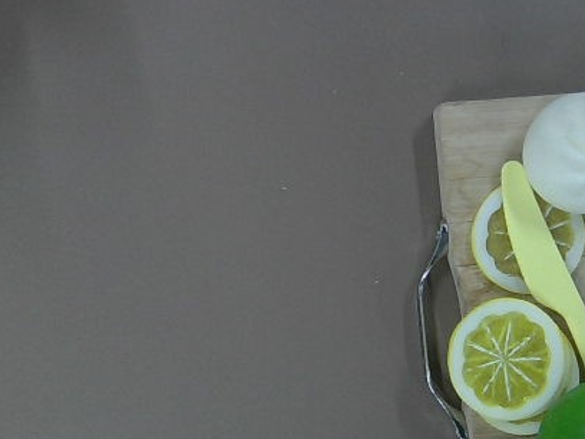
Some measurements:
> I'd like the distance from the camera to the yellow knife near [554, 287]. Tell me briefly.
The range from the camera to the yellow knife near [554, 287] is 0.324 m.
> dist the yellow knife near [554, 287] to point [330, 422]? Tell me briefly.
distance from the yellow knife near [554, 287] to point [330, 422] is roughly 0.134 m
> Estimate, in the real 3D scene, the distance from point [3, 119] to point [423, 436]. Tell me briefly.
Point [3, 119] and point [423, 436] sit about 0.274 m from each other.
> For this image, determine the depth of point [330, 422]. Tell me briefly.
The depth of point [330, 422] is 0.348 m.
> How far is point [313, 297] from me, looking through this camera? Tell me briefly.
Seen from the camera, point [313, 297] lies at a depth of 0.351 m.
> Could you estimate how far point [423, 436] is from the camera? Tell me briefly.
Seen from the camera, point [423, 436] lies at a depth of 0.347 m.
